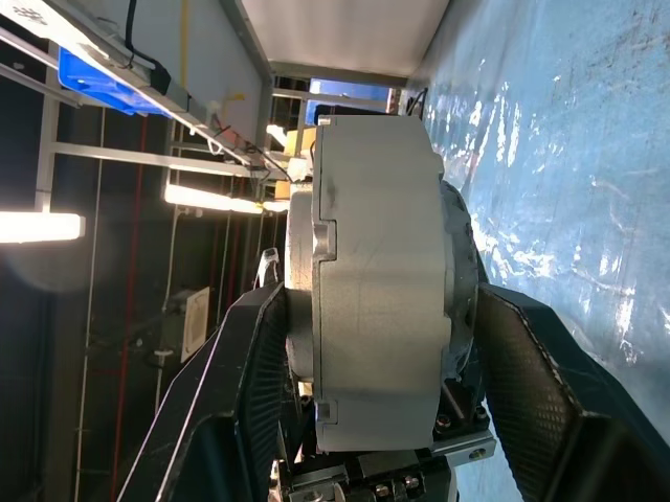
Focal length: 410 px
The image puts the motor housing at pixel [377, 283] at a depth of 0.086 m.
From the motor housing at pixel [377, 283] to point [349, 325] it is 0.011 m.
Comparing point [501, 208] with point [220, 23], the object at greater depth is point [220, 23].
